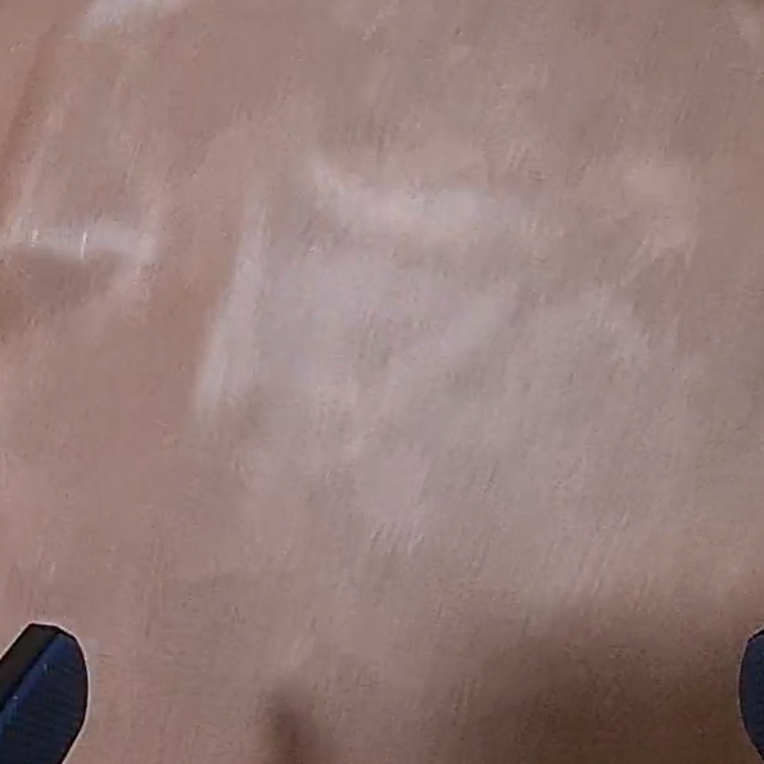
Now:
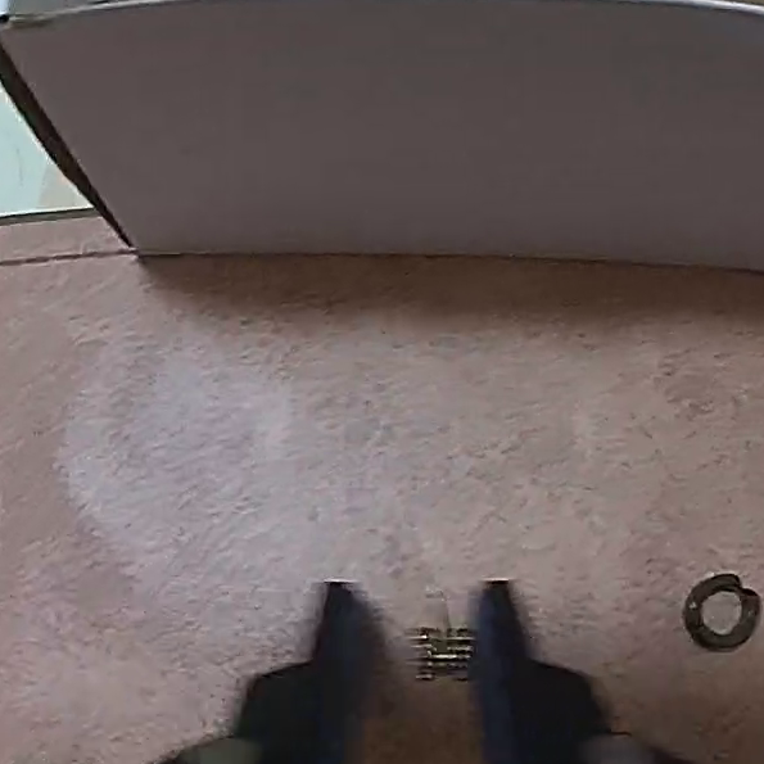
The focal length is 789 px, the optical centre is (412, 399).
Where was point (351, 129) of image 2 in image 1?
out of view
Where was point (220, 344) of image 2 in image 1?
out of view
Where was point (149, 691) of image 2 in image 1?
[680, 191]
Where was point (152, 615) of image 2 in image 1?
[680, 142]
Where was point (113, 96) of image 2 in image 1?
out of view
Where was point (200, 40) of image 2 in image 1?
out of view
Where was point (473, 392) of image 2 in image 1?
out of view
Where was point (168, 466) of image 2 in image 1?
[683, 54]
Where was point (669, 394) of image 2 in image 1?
out of view
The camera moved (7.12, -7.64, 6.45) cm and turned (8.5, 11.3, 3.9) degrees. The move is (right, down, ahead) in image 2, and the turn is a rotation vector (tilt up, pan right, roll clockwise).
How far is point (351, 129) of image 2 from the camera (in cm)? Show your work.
In image 1: out of view, so can't triangulate
Depth by eye ≈ 11.0 cm
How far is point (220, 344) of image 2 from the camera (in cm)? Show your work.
In image 1: out of view, so can't triangulate
Depth by eye ≈ 14.6 cm
